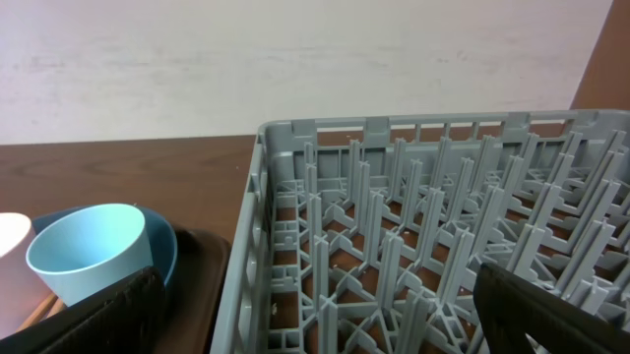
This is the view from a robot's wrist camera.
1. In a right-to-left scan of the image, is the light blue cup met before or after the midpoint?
after
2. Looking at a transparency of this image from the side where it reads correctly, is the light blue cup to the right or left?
left
